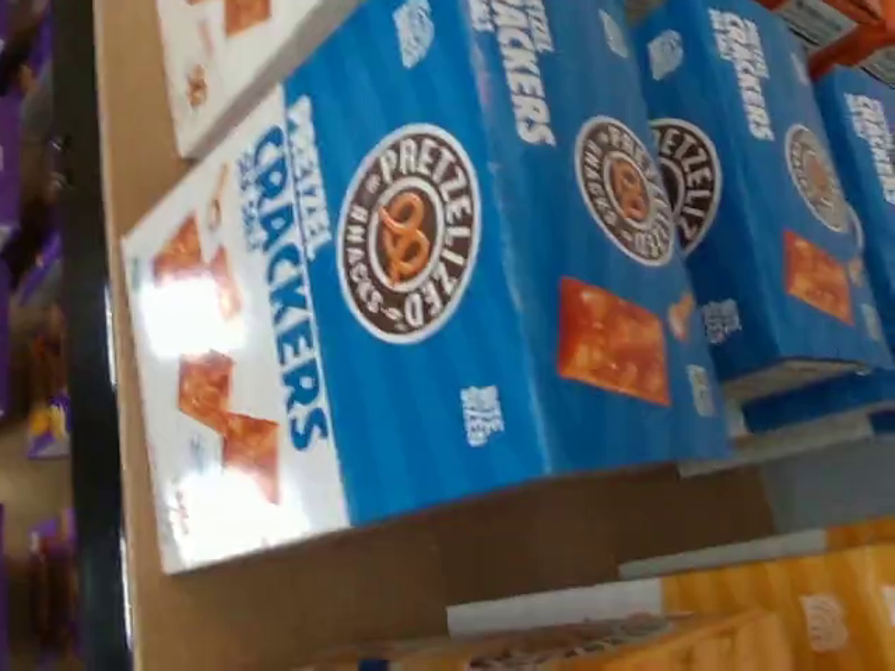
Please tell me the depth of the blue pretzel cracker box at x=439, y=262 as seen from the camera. About 21.1 centimetres.
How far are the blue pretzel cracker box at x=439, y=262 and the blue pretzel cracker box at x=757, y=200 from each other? About 12.5 centimetres.
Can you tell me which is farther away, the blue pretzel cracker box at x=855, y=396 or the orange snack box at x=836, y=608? The blue pretzel cracker box.
